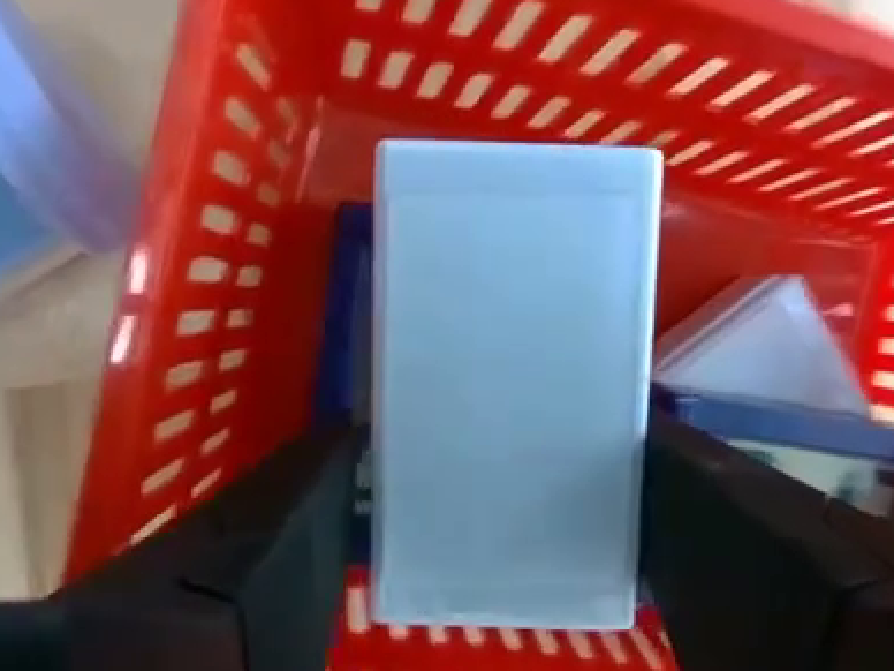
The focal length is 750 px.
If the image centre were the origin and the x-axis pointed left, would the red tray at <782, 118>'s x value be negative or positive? Negative
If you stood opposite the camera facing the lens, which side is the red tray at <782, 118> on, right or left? Left
